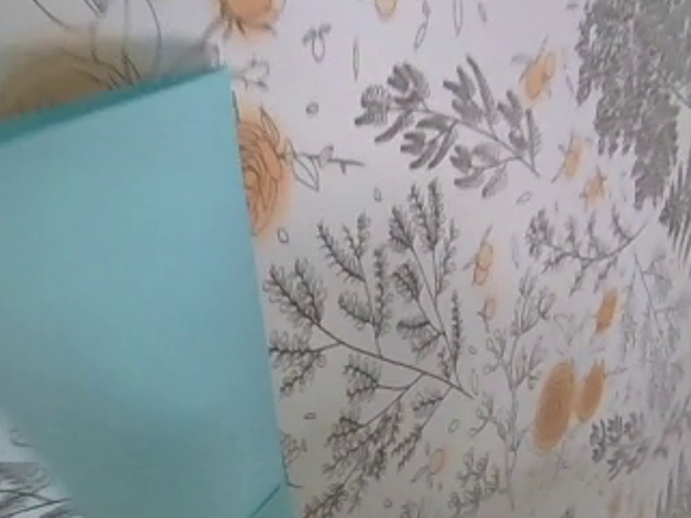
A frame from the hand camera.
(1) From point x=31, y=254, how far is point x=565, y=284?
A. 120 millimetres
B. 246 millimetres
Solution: B
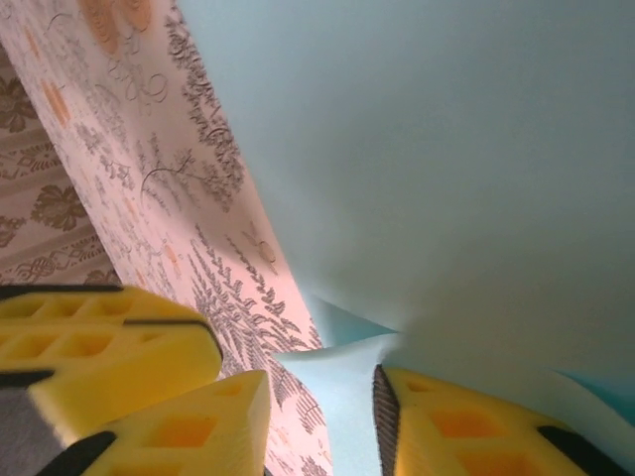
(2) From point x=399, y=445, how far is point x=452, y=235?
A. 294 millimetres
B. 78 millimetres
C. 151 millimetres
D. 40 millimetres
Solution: D
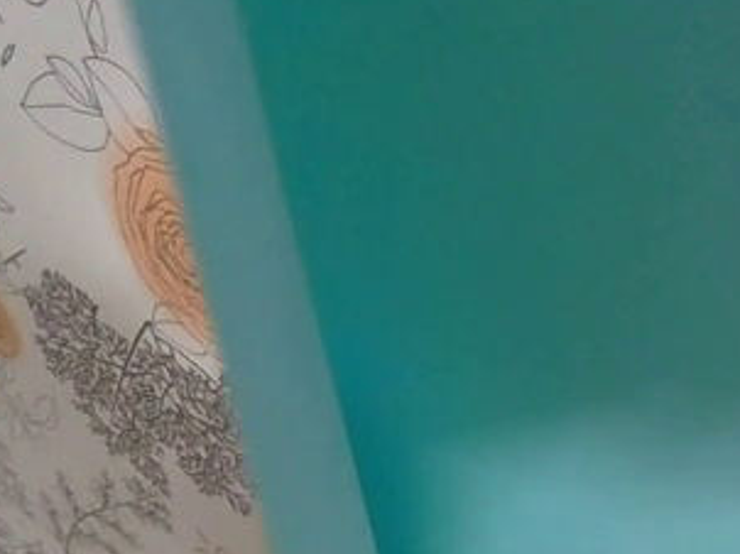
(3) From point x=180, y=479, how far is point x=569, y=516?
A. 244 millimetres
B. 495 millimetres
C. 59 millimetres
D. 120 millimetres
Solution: D
